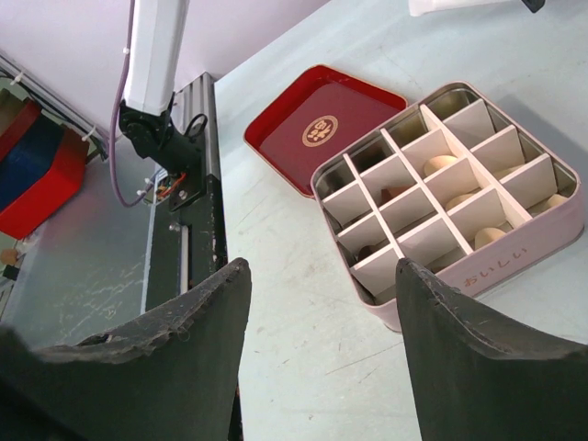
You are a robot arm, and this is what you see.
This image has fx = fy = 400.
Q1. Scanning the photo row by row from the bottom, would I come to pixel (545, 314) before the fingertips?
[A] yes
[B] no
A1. A

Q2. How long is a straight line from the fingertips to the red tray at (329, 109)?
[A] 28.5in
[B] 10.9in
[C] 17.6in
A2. C

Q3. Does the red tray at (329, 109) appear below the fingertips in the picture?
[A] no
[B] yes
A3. A

